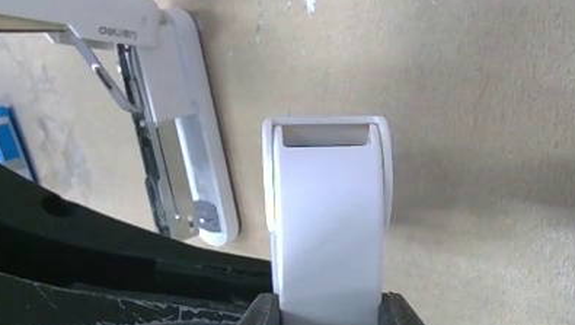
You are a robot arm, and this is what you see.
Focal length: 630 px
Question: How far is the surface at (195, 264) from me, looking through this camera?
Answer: 16.9 cm

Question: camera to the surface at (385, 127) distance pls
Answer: 13.5 cm

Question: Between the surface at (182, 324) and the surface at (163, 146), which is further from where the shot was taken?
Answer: The surface at (163, 146)

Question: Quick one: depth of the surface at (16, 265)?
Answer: 16.0 cm

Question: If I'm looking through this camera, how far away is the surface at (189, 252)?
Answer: 17.2 cm

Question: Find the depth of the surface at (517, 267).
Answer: 17.8 cm

